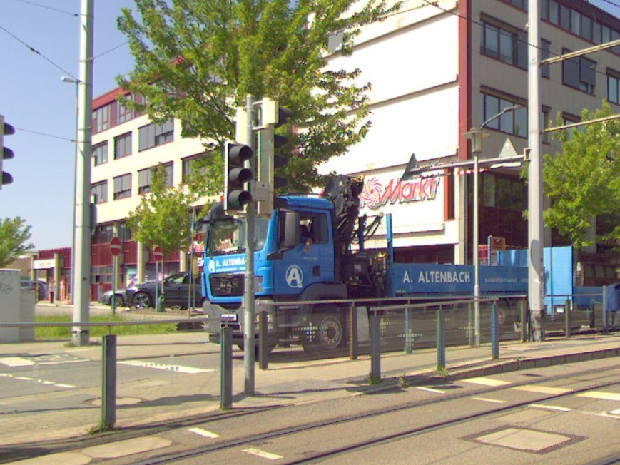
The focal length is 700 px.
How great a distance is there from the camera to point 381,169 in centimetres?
3826

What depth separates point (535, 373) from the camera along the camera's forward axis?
1065 cm

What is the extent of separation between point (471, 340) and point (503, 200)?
31.2 metres

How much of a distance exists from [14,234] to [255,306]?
40687mm

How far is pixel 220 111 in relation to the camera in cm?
1782

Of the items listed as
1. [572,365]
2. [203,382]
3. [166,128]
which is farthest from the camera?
[166,128]

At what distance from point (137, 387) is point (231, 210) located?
249 centimetres

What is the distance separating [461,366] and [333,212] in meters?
4.59

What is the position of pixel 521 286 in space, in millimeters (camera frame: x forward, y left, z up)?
(18076, -5553, -1353)

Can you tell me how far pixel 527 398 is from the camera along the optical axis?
831cm

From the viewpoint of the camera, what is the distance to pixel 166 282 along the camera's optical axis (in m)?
31.1

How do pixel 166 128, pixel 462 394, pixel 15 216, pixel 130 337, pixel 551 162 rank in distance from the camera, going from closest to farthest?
1. pixel 462 394
2. pixel 130 337
3. pixel 551 162
4. pixel 15 216
5. pixel 166 128

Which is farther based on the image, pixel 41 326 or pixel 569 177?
pixel 569 177

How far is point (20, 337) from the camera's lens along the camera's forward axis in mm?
15872

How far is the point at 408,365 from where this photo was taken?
417 inches

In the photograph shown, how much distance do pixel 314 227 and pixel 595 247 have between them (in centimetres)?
2921

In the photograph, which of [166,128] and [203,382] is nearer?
[203,382]

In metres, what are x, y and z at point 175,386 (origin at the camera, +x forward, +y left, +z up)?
(9.08, 1.72, -1.92)

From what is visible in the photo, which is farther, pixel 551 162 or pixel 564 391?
pixel 551 162

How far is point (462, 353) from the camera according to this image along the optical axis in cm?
1174

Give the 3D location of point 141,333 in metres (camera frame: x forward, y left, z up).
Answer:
(17.29, 4.09, -2.38)

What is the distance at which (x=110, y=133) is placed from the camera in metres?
65.4

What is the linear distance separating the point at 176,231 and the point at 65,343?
14764 millimetres
